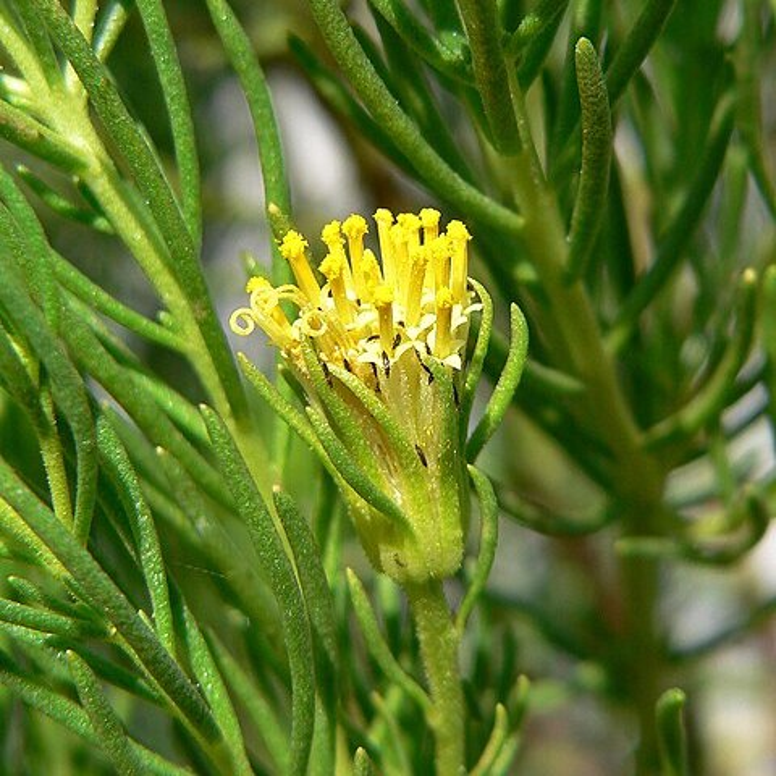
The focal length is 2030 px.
Query: How far back from the lens is the narrow green leaf located at (676, 228) in meters?
Result: Approx. 0.097 m.
